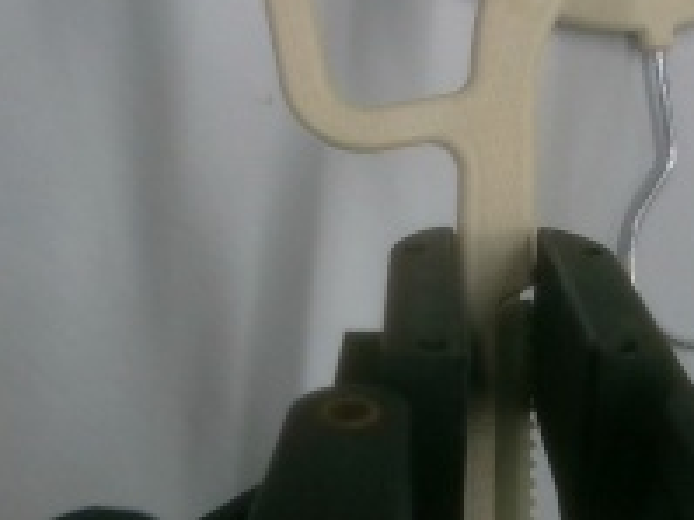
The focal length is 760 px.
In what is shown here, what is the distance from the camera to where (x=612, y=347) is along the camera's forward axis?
0.244 ft

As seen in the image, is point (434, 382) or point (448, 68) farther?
point (448, 68)

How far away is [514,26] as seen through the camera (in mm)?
97

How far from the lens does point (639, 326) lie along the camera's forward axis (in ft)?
0.256

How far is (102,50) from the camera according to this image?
0.523 ft

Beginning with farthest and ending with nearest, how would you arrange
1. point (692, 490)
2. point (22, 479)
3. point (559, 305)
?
point (22, 479) > point (559, 305) > point (692, 490)

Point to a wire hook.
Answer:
(667, 137)

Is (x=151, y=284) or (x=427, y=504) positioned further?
(x=151, y=284)

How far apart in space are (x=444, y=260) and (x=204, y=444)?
0.291ft

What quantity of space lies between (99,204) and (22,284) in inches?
0.85

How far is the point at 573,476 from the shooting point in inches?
3.11

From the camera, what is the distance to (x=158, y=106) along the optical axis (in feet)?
0.530

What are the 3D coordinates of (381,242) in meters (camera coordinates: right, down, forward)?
(0.008, -0.004, 0.171)

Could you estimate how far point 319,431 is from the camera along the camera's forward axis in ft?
0.226

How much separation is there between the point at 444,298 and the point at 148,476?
0.099 metres

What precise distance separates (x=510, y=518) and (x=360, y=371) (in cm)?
3.0

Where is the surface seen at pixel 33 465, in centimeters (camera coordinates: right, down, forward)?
(-6.2, 4.1, 15.8)

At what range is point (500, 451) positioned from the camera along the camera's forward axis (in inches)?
3.78
